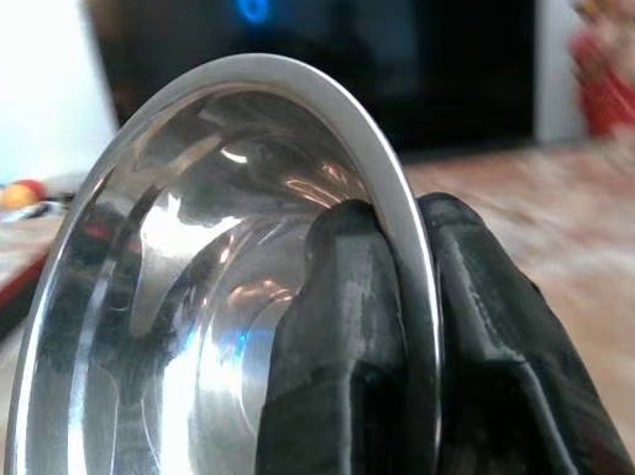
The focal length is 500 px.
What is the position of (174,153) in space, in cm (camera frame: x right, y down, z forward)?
(-4.2, -2.4, 14.2)

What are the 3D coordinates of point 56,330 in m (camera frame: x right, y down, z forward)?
(-0.086, 0.030, 0.161)

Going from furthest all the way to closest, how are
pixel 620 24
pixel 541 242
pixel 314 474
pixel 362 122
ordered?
pixel 620 24 > pixel 541 242 > pixel 362 122 > pixel 314 474

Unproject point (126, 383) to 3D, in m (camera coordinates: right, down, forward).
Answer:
(-0.062, 0.047, 0.159)

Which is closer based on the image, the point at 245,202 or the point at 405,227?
the point at 405,227

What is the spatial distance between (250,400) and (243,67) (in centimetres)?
9.2

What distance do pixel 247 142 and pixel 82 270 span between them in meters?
0.074

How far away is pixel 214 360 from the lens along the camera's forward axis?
153 millimetres

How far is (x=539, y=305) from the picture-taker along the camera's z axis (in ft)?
0.208

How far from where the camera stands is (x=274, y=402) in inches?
2.64

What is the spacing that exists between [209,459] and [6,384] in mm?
342

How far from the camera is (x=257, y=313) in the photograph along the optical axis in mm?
147

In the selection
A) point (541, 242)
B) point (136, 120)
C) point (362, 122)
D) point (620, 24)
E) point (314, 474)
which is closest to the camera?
point (314, 474)

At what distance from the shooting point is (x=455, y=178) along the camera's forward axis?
0.818 metres

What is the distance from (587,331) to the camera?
0.359 m

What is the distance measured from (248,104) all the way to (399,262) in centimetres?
6.6

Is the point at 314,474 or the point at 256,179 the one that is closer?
the point at 314,474

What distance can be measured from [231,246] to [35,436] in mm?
83

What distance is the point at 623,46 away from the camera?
1077 millimetres

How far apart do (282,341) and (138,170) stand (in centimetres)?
10.1

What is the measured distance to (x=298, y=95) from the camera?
96 millimetres

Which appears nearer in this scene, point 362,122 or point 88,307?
point 362,122

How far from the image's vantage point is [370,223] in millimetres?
76
